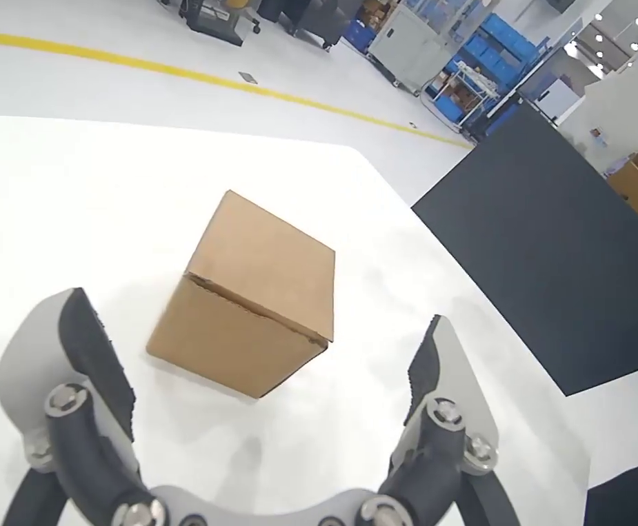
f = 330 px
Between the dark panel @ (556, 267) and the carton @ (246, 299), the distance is one hundred seven centimetres.
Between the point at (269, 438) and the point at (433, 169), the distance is three hundred ninety-three centimetres.
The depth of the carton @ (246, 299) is sixteen centimetres.
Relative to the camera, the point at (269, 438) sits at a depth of twenty centimetres.
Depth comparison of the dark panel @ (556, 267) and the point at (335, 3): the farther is the point at (335, 3).
